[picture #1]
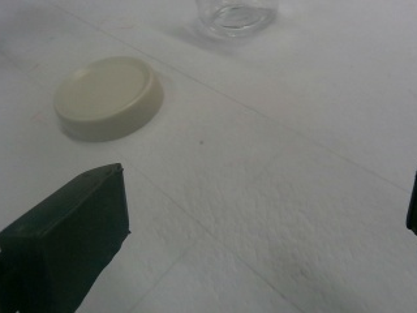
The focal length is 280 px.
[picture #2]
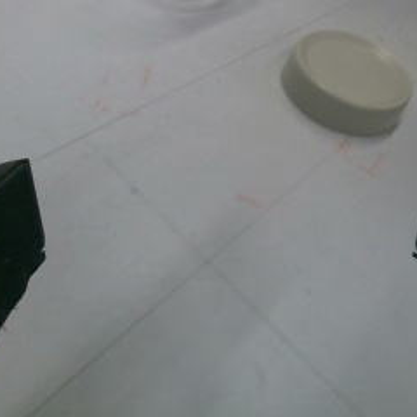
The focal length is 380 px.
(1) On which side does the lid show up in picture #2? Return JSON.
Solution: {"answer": "right"}
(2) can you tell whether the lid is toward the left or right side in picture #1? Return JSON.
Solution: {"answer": "left"}
